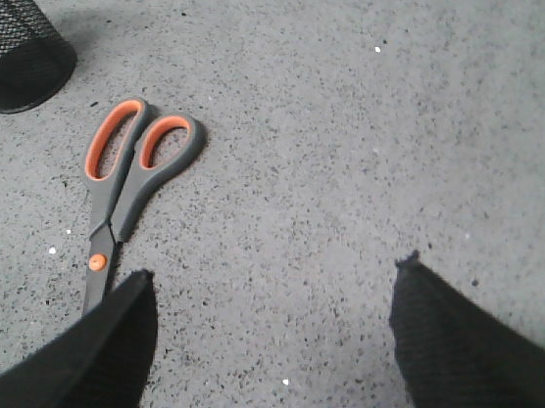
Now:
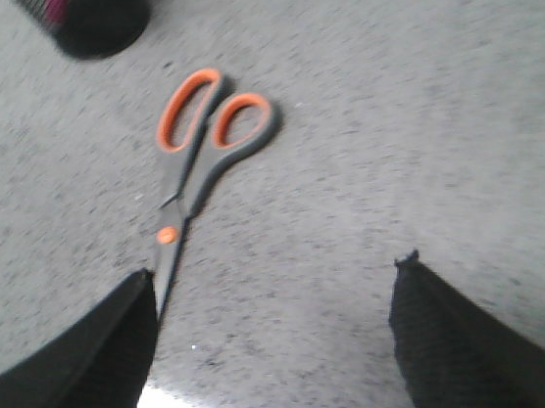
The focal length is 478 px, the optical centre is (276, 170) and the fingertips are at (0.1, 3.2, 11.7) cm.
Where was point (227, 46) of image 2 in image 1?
[151, 79]
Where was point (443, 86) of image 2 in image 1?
[355, 86]
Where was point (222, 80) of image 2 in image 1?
[145, 108]
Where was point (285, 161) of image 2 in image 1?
[213, 174]
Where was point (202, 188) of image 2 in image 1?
[131, 211]
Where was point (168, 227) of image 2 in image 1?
[97, 254]
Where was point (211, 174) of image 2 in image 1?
[139, 196]
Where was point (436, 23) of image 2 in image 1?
[343, 32]
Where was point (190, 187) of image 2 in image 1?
[118, 212]
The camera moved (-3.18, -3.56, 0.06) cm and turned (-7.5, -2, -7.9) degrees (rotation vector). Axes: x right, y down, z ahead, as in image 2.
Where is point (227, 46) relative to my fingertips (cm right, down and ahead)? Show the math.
Same point in image 1: (151, 79)
Lens distortion: small
With the camera's turn undone = (151, 79) rotated by (7.5, 2, 7.9) degrees = (183, -3)
Shift in y = -3 − 46 = -49 px
Pixels from centre = -3 − 170 = -173 px
Depth = (focal length × move down − pixels from centre × move ahead) / shift = (478 × (-3.56) − (-173) × 0.06) / (-49) = (-1701.68 − (-10.38)) / (-49) = -1691.3 / (-49) = 34.5 cm
Right of the camera = (x − centre x) × depth / focal length = (227 − 276) × 34.5 / 478 = -3.5 cm
Down from the camera = (y − centre y) × depth / focal length = (46 − 170) × 34.5 / 478 = -8.9 cm
Offset = (right, down, depth) − fingertips = (-3.5, -8.9, 34.5) − (0.1, 3.2, 11.7) = (-3.6, -12.1, 22.8) cm
Between the fingers? no
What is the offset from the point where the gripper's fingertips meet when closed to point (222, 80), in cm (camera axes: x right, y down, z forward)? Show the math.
Same point in image 1: (145, 108)
Lens distortion: small
With the camera's turn undone = (145, 108) rotated by (7.5, 2, 7.9) degrees = (174, 27)
Shift in y = 27 − 80 = -53 px
Pixels from centre = 27 − 170 = -143 px
Depth = (focal length × move down − pixels from centre × move ahead) / shift = (478 × (-3.56) − (-143) × 0.06) / (-53) = (-1701.68 − (-8.58)) / (-53) = -1693.1 / (-53) = 31.9 cm
Right of the camera = (x − centre x) × depth / focal length = (222 − 276) × 31.9 / 478 = -3.6 cm
Down from the camera = (y − centre y) × depth / focal length = (80 − 170) × 31.9 / 478 = -6.0 cm
Offset = (right, down, depth) − fingertips = (-3.6, -6.0, 31.9) − (0.1, 3.2, 11.7) = (-3.7, -9.2, 20.2) cm
Between the fingers? no
